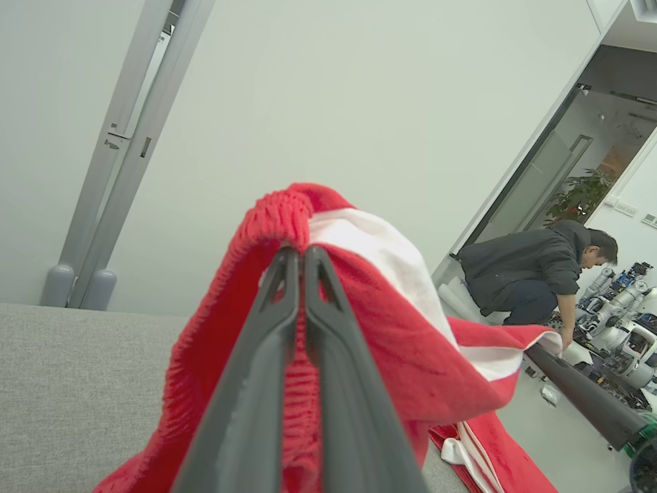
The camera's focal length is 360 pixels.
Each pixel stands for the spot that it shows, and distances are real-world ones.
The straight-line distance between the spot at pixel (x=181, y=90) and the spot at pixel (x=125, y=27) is 4.4 inches.
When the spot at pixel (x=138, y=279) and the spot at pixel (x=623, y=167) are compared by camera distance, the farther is the spot at pixel (x=623, y=167).
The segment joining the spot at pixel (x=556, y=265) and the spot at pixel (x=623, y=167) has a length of 92.1 inches.
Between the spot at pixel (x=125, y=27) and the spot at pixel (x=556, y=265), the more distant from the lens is the spot at pixel (x=556, y=265).
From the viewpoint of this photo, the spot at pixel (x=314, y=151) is 29.0 inches away.
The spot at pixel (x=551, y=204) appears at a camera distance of 159.8 inches.
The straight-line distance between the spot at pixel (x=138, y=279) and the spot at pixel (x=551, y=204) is 172.3 inches.
